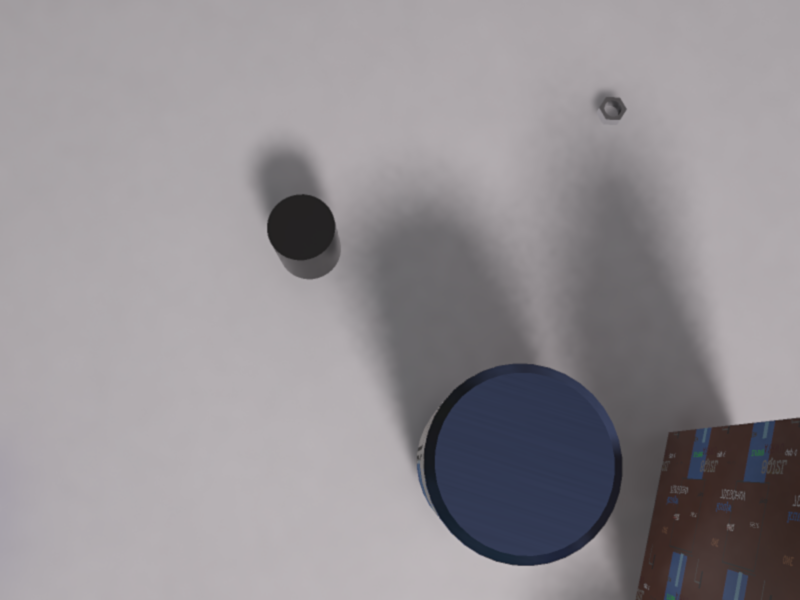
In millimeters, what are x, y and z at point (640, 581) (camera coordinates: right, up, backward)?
(115, -135, -404)

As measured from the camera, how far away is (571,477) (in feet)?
1.011

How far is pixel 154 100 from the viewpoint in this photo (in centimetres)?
45.2

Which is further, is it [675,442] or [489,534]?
[675,442]

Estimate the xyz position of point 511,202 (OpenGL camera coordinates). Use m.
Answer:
(0.059, 0.051, -0.443)

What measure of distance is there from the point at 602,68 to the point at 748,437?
0.739 ft

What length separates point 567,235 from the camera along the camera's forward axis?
0.439 meters

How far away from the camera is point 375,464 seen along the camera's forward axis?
0.417 metres

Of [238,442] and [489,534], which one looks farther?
[238,442]

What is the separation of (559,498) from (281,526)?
0.526 ft

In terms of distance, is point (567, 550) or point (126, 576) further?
point (126, 576)

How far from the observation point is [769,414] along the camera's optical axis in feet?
1.385

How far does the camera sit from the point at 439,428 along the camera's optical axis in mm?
312

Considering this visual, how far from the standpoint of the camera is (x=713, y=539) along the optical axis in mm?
329

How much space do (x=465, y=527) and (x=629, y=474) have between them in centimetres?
14.3

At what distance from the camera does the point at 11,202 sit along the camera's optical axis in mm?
441

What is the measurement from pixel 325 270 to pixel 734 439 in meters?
0.206
